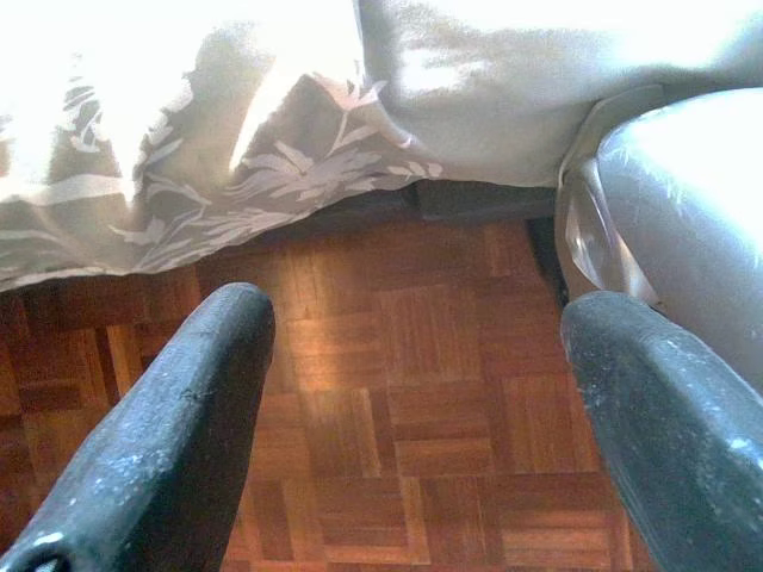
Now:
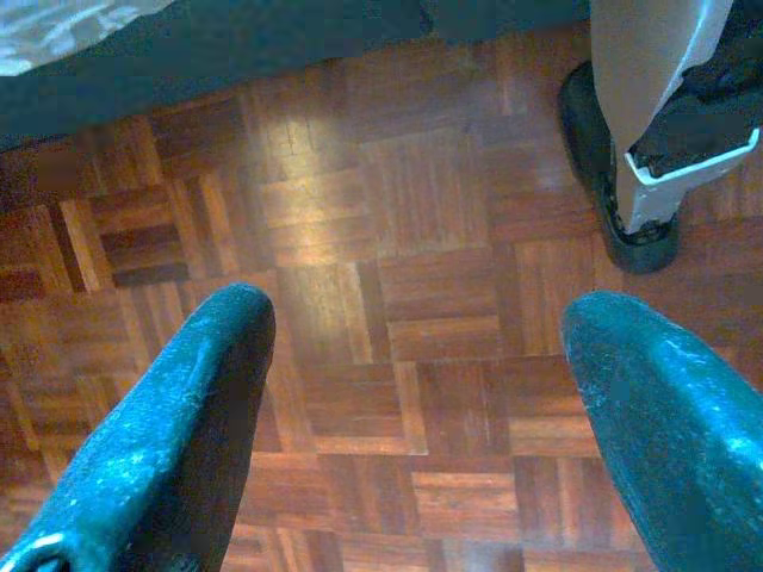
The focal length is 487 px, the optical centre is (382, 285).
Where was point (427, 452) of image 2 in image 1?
[429, 561]
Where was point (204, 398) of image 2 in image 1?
on the gripper
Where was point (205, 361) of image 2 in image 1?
on the gripper
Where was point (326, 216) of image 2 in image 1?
[343, 349]
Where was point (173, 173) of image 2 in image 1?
hidden
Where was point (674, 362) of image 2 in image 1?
on the gripper
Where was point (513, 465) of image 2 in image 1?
out of view
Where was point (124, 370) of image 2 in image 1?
hidden
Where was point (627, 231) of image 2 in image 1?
hidden
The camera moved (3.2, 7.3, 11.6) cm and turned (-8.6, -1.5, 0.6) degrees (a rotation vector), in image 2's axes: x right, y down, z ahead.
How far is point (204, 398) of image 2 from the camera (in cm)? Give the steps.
In image 1: it moves with the camera, so can't triangulate
Depth ≈ 6.4 cm
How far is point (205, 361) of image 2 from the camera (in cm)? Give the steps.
In image 1: it moves with the camera, so can't triangulate
Depth ≈ 6.9 cm
